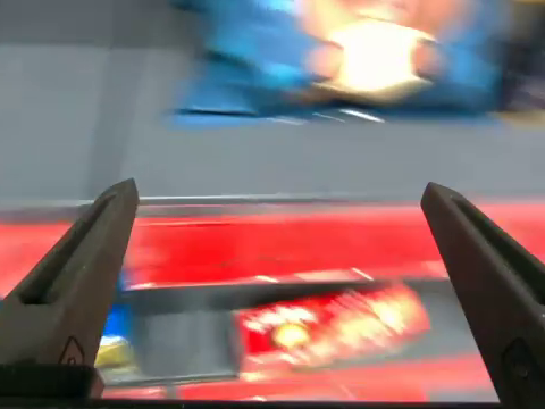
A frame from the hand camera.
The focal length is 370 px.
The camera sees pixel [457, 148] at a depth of 8.4 inches.
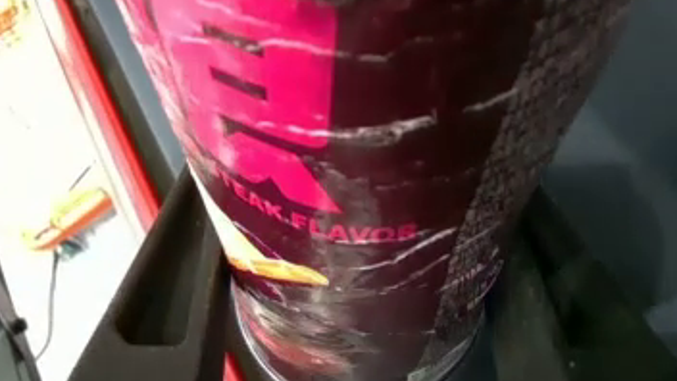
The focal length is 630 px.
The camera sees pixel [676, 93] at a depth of 8.3 inches.
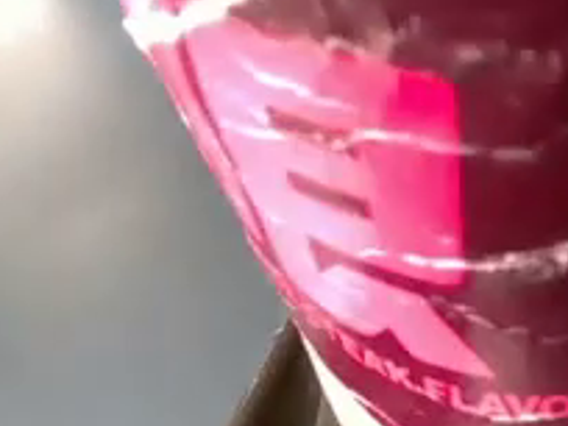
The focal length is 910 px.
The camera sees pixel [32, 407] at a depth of 8.4 inches.
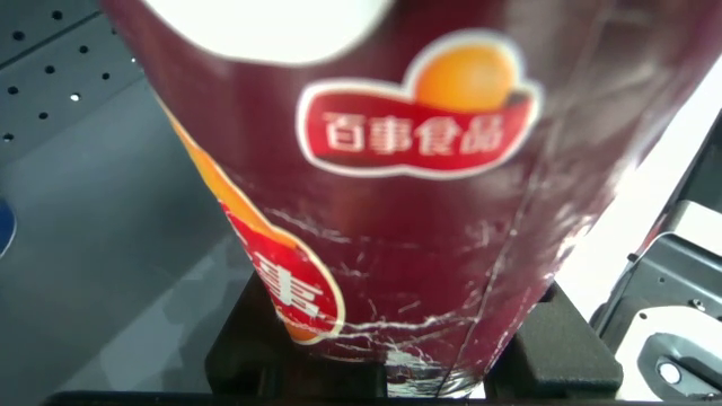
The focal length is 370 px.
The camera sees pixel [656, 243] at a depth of 15.6 inches.
